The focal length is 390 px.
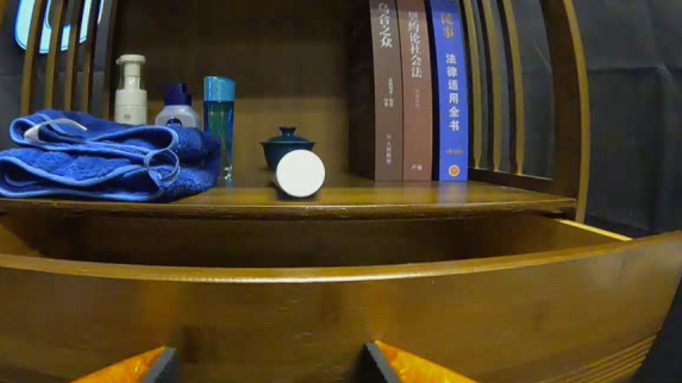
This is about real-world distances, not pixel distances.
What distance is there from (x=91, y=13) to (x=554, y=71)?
0.601 metres

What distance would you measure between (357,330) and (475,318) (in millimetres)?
55

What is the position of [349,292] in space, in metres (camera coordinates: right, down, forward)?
(0.004, 0.044, 0.147)

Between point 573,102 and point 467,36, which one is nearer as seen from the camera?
point 573,102

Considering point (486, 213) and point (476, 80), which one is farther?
point (476, 80)

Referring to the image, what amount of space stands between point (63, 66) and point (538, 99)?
3.367 feet

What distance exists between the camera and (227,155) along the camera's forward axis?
0.476m

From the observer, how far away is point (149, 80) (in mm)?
547

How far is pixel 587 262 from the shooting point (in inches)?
6.77

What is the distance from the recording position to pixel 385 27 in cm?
44.9

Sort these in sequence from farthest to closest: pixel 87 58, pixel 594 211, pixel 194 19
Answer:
pixel 594 211
pixel 194 19
pixel 87 58

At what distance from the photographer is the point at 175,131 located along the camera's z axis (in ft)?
0.932

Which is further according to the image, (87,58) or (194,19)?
(194,19)

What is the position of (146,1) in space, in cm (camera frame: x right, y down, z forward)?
(-31.2, -37.6, 52.7)

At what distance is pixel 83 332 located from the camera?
0.416ft

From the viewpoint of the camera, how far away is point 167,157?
0.886ft

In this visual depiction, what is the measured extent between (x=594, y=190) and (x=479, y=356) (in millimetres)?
824

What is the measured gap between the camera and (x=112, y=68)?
51.6 centimetres

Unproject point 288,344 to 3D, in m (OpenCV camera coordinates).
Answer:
(-0.019, 0.070, 0.145)

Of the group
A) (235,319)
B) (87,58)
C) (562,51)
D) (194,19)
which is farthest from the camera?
(194,19)

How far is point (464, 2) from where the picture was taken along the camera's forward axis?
0.483m

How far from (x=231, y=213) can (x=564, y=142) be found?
0.999 ft
